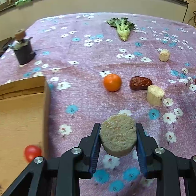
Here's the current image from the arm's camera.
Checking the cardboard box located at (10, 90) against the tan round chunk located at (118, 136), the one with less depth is the tan round chunk.
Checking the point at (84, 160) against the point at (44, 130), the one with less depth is the point at (84, 160).
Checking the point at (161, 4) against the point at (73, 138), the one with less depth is the point at (73, 138).
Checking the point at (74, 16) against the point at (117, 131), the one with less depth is the point at (117, 131).
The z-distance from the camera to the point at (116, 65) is twenty-eight centimetres.
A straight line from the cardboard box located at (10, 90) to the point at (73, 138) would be seventeen centimetres long.
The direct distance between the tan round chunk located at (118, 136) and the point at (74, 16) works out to sixty-one centimetres.
